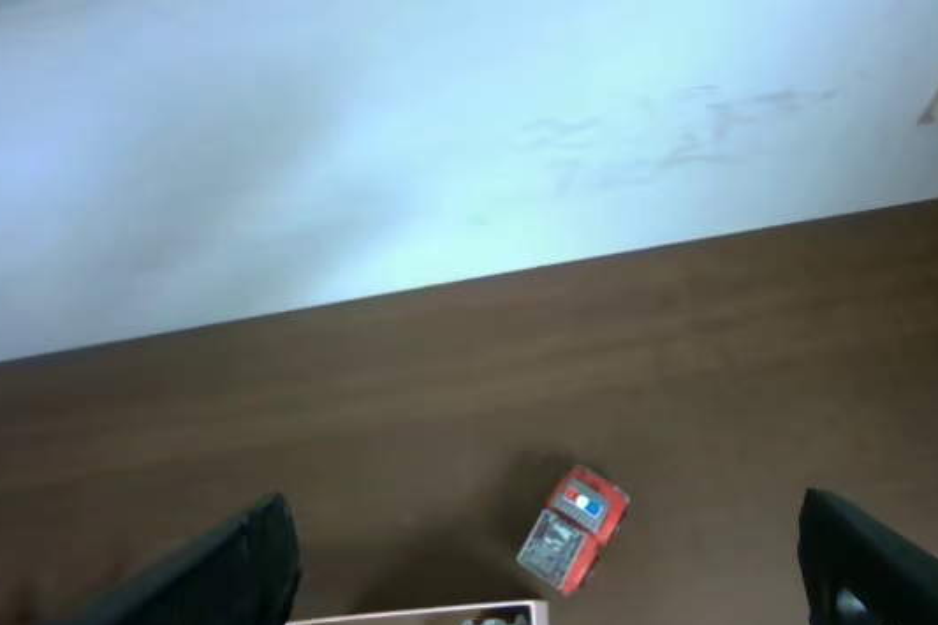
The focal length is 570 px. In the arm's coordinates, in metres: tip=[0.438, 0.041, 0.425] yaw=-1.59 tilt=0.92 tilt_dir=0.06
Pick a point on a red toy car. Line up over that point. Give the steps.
Red toy car: at (581, 516)
Going straight down, the gripper lands at: (585, 600)
Offset right in the picture ~ 0.001 m
Offset up in the picture ~ 0.057 m
Picture right, in the arm's axes = (cos(yaw), sin(yaw)) = (cos(-1.59), sin(-1.59)) = (-0.019, -1.000)
Picture up, in the arm's axes = (-sin(yaw), cos(yaw)) = (1.000, -0.019)
Move = offset right * picture right + offset up * picture up = 0.001 * (-0.019, -1.000) + 0.057 * (1.000, -0.019) = (0.057, -0.002) m
New position = tip + move = (0.438, 0.041) + (0.057, -0.002) = (0.495, 0.039) m
Length of the move = sqrt(0.057**2 + (-0.002)**2) = 0.057 m
Already lined up (within 0.02 m)? 0.057 >= 0.02, so no
